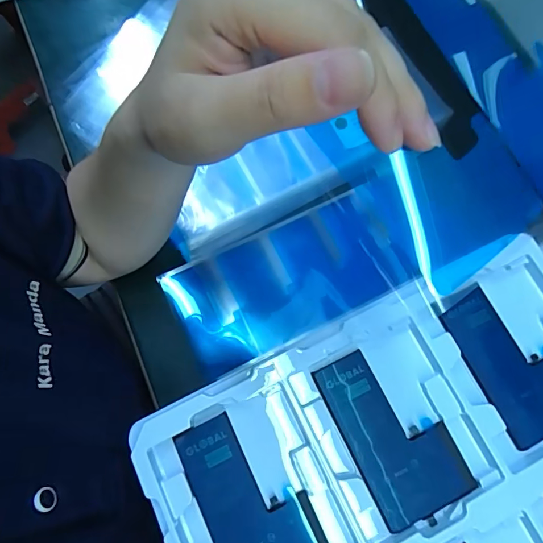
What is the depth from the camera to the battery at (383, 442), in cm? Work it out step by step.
Opposite edges: (355, 350), (435, 513)
True size parallel to the image plane ~ 12.3 cm
Size in pixels = sqrt((435 - 355)**2 + (513 - 350)**2) = 182 px
Focal length ~ 410 px
Distance = focal length * true size / size in pixels = 410 * 12.3 / 182 = 27.7 cm
